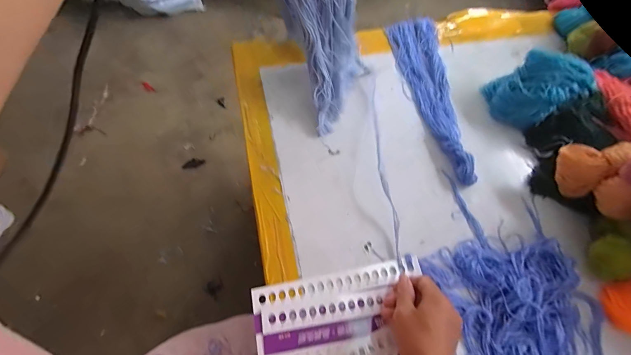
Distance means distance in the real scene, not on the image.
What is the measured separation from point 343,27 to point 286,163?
0.245 metres

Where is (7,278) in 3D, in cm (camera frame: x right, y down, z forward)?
(-108.2, 35.6, 102.1)

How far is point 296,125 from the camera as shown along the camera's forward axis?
0.532 metres

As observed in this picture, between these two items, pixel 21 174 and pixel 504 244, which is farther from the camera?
pixel 21 174

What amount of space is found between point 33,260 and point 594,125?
166.2 cm

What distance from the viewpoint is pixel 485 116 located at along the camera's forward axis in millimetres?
585

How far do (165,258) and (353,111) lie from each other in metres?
0.903

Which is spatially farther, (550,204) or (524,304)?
(550,204)

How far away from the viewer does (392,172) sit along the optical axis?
19.72 inches

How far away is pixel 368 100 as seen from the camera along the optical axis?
0.573m

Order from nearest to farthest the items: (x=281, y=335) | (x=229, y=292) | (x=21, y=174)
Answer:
(x=281, y=335) < (x=229, y=292) < (x=21, y=174)

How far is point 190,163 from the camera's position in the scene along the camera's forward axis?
1235mm

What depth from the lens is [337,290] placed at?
1.330 ft

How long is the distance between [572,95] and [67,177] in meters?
1.611

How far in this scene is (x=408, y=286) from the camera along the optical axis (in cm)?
37.5

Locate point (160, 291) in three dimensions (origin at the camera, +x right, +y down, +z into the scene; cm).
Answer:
(-53.8, 39.4, 100.7)

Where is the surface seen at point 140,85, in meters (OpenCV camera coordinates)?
(-0.827, -0.435, 1.370)

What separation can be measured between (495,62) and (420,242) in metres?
0.477

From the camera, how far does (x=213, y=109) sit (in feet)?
4.525

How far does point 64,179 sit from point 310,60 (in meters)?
1.229

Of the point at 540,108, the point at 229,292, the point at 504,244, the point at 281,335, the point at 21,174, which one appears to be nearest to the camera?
the point at 281,335

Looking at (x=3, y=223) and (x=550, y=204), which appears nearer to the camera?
(x=550, y=204)

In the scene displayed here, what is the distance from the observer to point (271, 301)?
39.2cm
